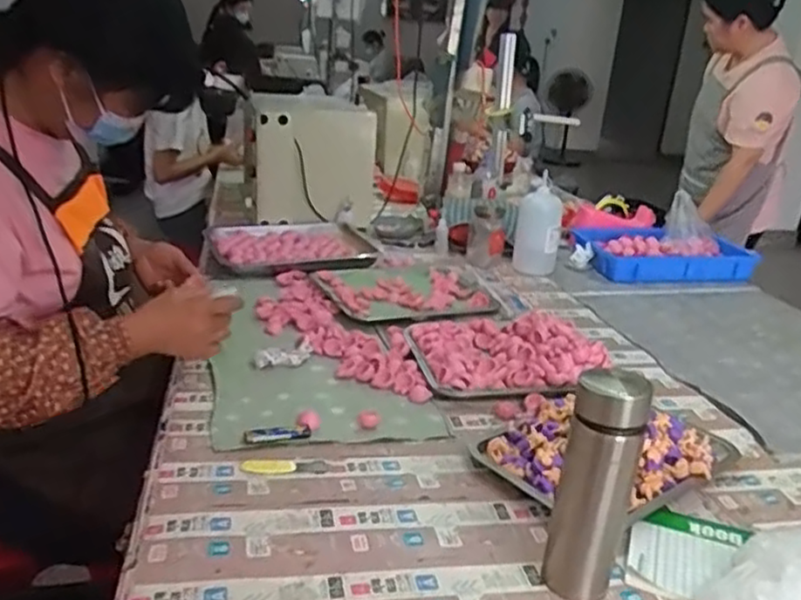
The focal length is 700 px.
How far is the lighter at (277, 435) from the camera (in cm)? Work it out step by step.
Edge pixels: (243, 437), (311, 431)
Physical size ≈ 8.5 cm
Size in pixels = √((311 − 243)² + (437 − 431)²) = 68 px
Distance = focal length × physical size ÷ size in pixels = 700 × 8.5 ÷ 68 = 87.5 cm
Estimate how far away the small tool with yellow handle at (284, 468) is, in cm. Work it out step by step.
Edge pixels: (240, 467), (328, 467)
Physical size ≈ 10.3 cm
Size in pixels = 328 − 240 = 88 px
Distance = focal length × physical size ÷ size in pixels = 700 × 10.3 ÷ 88 = 81.9 cm
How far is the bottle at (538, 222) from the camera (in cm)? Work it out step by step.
Edge pixels: (546, 169), (531, 275)
Physical size ≈ 23.3 cm
Size in pixels = √((546 − 531)² + (275 − 169)²) = 107 px
Distance = focal length × physical size ÷ size in pixels = 700 × 23.3 ÷ 107 = 152.4 cm
